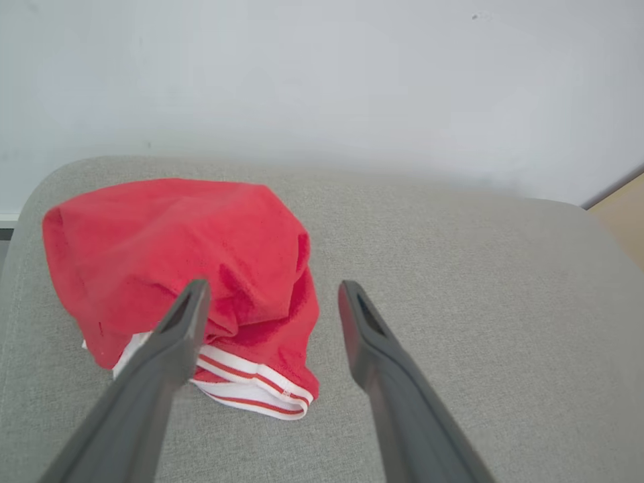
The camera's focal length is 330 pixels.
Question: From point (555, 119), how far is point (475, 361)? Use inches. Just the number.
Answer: 17.4

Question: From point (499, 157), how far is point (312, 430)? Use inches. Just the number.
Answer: 22.0

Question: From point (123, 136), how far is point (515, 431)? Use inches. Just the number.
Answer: 21.9

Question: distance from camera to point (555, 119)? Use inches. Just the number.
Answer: 22.0

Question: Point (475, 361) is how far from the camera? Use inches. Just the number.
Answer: 12.4

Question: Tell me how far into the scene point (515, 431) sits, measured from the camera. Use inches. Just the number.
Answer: 11.4

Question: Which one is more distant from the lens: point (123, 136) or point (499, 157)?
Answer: point (499, 157)

